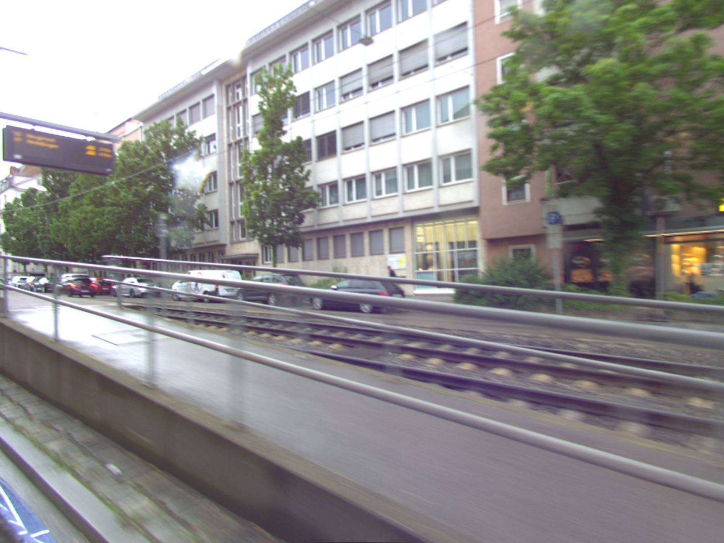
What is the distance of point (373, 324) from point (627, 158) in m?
9.16

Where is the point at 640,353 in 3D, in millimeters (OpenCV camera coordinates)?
(5191, 1489, 8446)

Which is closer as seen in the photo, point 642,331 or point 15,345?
point 15,345

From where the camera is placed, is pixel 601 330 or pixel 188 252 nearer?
pixel 601 330

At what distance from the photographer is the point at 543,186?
64.9ft

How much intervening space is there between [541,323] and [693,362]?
24.7 feet

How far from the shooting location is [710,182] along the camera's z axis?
1600 cm

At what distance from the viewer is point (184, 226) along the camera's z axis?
109 ft

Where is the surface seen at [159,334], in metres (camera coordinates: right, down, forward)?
(-2.66, 0.80, 5.90)

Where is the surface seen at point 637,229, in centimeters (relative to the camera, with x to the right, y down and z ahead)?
(896, -133, 1472)

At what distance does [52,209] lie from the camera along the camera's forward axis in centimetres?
4818

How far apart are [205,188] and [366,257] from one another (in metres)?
14.4

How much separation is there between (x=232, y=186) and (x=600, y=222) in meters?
27.7

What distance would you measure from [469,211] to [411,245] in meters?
3.88

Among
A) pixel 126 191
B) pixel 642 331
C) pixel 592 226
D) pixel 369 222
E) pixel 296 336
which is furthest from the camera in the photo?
pixel 126 191

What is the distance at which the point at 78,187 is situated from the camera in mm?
44084

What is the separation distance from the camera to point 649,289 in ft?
57.9

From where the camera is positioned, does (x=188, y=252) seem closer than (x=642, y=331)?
No

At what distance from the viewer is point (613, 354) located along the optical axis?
8.60 m

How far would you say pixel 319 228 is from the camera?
94.2ft

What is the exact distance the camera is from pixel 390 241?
25999 millimetres

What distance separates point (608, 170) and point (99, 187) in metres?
38.8

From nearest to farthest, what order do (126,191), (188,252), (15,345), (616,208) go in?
1. (15,345)
2. (616,208)
3. (126,191)
4. (188,252)
